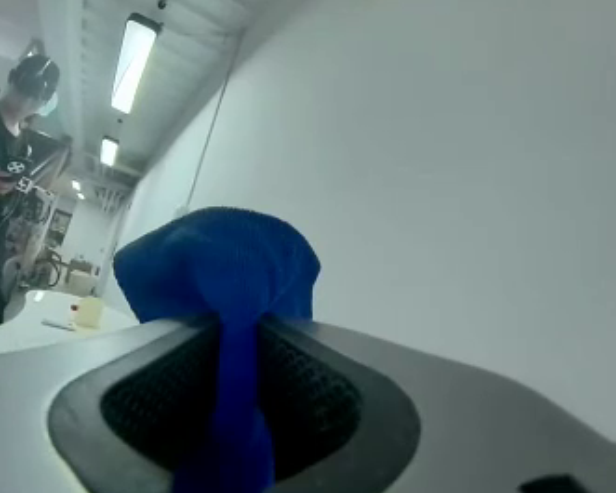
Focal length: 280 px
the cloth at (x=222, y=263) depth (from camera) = 10.8 cm.
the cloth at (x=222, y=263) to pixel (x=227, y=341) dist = 3.1 cm.
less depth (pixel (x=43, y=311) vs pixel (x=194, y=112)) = Pixel (x=43, y=311).
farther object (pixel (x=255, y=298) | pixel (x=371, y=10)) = Pixel (x=371, y=10).
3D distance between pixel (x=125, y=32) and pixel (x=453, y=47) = 166.8 cm.
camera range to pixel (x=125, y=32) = 105.1 cm.
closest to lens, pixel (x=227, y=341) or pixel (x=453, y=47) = Pixel (x=227, y=341).
